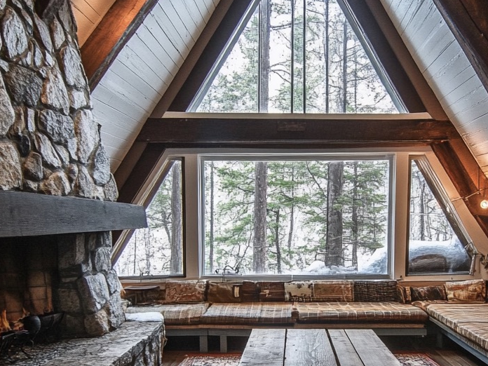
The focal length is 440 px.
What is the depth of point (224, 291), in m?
5.082
